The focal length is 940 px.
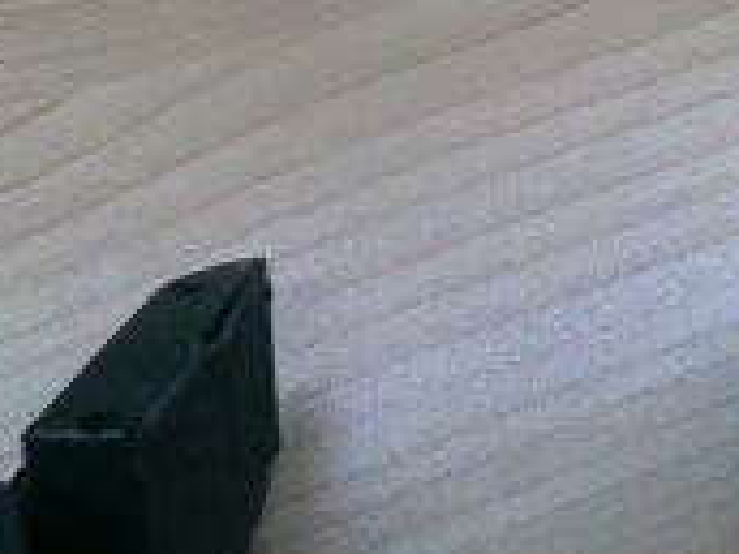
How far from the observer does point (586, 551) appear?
9.8 cm

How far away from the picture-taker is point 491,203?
121 mm

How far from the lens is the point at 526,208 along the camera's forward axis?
0.396ft

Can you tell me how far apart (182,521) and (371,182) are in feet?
0.211

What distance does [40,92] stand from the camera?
0.138 meters

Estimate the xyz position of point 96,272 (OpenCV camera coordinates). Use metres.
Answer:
(-0.034, -0.001, 0.122)

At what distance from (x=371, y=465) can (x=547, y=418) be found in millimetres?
21

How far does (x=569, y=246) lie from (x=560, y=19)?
4.0 centimetres

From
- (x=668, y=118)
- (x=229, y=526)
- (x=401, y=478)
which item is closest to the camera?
(x=229, y=526)

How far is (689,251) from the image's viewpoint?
0.115m

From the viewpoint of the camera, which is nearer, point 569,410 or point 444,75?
point 569,410

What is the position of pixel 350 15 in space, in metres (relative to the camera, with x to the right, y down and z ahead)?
(-0.002, -0.039, 0.141)

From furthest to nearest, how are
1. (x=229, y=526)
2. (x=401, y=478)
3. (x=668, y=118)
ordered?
(x=668, y=118), (x=401, y=478), (x=229, y=526)

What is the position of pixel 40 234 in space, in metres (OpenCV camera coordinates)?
(-0.042, -0.006, 0.125)

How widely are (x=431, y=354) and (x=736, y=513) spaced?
0.128 feet

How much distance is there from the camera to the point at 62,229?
126 mm

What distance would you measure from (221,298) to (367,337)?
0.111ft

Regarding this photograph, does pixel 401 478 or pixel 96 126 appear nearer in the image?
pixel 401 478

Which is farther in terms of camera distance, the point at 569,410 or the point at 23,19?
the point at 23,19

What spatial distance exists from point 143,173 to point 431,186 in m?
0.039

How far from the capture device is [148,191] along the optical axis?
0.418 feet

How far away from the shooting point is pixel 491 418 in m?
0.107

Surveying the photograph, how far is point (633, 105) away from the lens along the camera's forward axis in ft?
0.419
